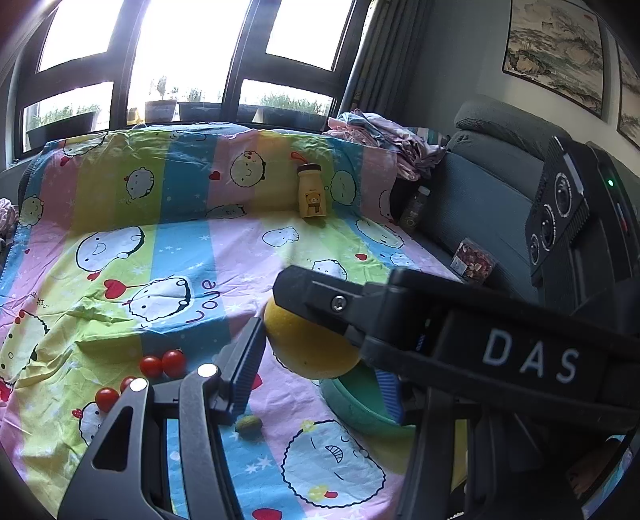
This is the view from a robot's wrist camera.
### distance camera the point at (x=397, y=390)
(Unit: inches) No need to be exact.
3 inches.

### Say whether the point at (x=245, y=218) sits closer to the lens than the point at (x=234, y=428) does.
Nope.

### which is deeper the point at (x=264, y=449) or the point at (x=504, y=129)
The point at (x=504, y=129).

### Given 7 inches, is the point at (x=127, y=185) nearer the camera than that?
Nope.

